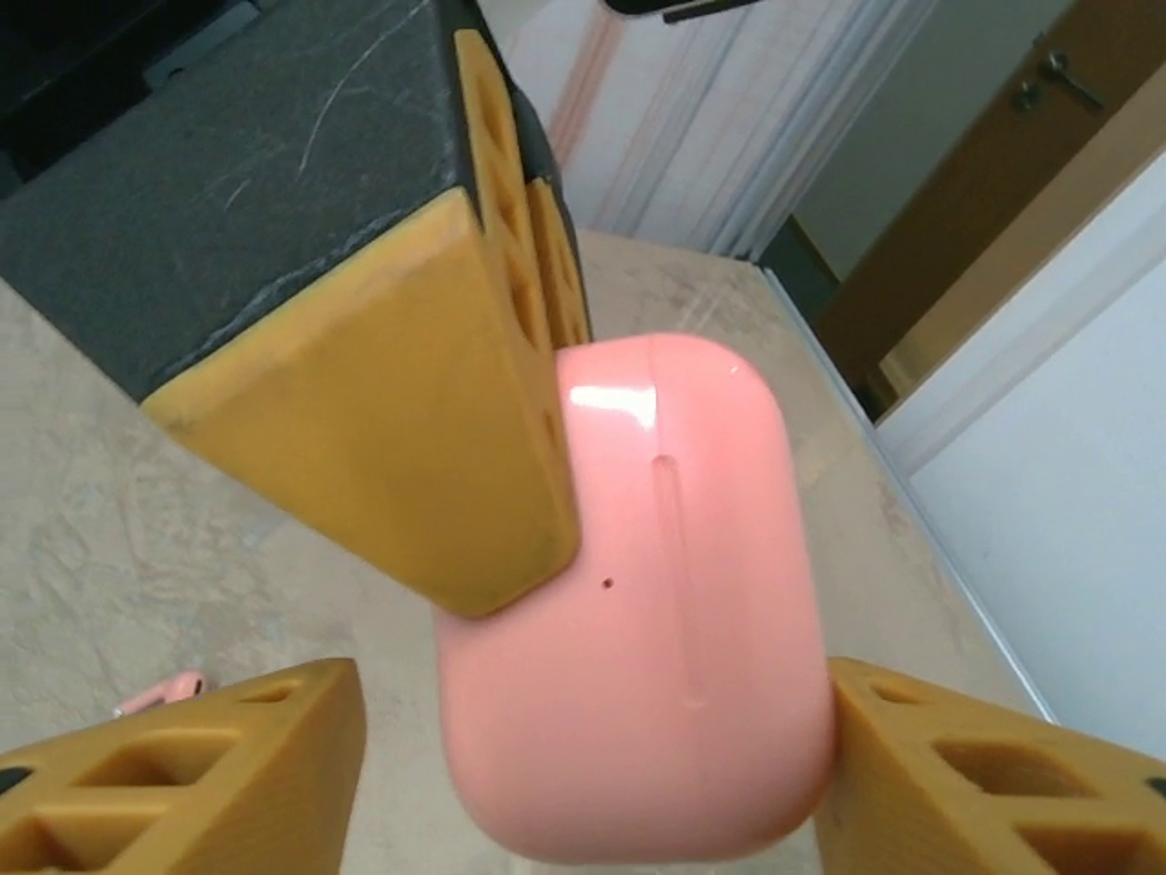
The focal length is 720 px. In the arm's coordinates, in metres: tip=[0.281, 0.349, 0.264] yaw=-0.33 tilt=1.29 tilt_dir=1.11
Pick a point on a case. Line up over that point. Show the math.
Case: pixel (638, 622)
Where the gripper would land: (584, 692)
Offset right in the image ~ -0.003 m
Offset up in the image ~ -0.002 m
Image right, in the arm's axes = (cos(yaw), sin(yaw)) = (cos(-0.33), sin(-0.33)) = (0.946, -0.324)
Image up, in the arm's axes = (-sin(yaw), cos(yaw)) = (0.324, 0.946)
Move = offset right * image right + offset up * image up = -0.003 * (0.946, -0.324) + (-0.002) * (0.324, 0.946) = (-0.003, -0.001) m
Goal = tip + move = (0.281, 0.349) + (-0.003, -0.001) = (0.278, 0.348) m
Length of the move = sqrt((-0.003)**2 + (-0.001)**2) = 0.003 m
Already lined up (within 0.02 m)? 0.003 < 0.02, so yes
